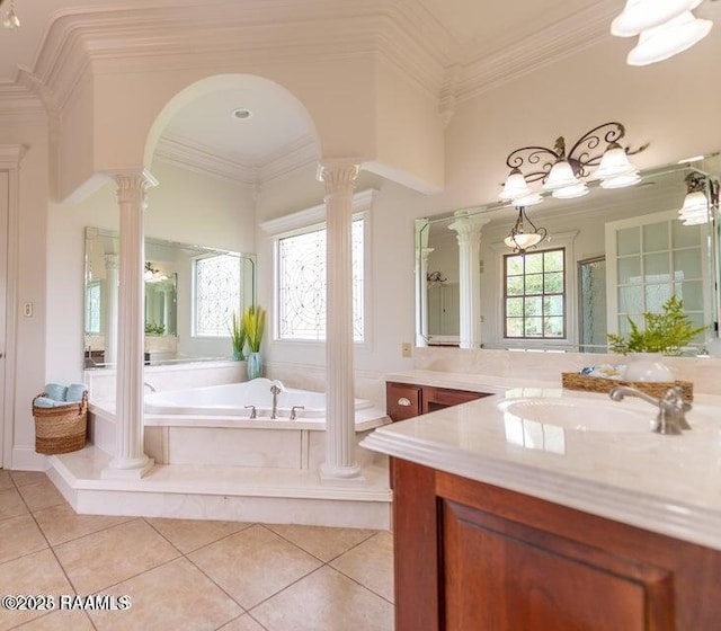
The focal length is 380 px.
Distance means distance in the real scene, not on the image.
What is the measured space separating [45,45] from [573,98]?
3179 millimetres

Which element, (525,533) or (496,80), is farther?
(496,80)

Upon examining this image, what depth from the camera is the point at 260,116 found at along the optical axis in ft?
9.88

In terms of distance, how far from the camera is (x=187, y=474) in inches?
86.7

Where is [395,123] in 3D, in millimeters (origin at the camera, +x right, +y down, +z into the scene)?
(214, -1157, 2281)

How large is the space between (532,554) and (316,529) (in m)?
1.62

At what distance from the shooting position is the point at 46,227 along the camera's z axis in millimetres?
2799

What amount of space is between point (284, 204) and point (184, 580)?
313 centimetres

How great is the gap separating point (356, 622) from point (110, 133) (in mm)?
2715

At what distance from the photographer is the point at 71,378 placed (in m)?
2.90

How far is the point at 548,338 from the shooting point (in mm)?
2256

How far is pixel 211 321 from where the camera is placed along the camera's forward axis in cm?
384

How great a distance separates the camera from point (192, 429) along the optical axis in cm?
234

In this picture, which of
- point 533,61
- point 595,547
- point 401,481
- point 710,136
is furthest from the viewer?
point 533,61

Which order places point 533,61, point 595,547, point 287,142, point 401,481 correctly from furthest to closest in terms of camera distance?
1. point 287,142
2. point 533,61
3. point 401,481
4. point 595,547

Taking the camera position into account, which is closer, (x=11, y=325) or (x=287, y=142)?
(x=11, y=325)

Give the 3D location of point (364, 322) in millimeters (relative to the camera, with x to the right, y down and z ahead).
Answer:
(32, 60, 3121)

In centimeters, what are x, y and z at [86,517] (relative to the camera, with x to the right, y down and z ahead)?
(-155, 114, 214)

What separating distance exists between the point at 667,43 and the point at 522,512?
1422 millimetres

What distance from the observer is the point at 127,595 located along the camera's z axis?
5.08 feet

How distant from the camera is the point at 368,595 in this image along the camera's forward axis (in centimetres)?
156

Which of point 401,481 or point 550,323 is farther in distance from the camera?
point 550,323

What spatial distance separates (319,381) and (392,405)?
3.65ft
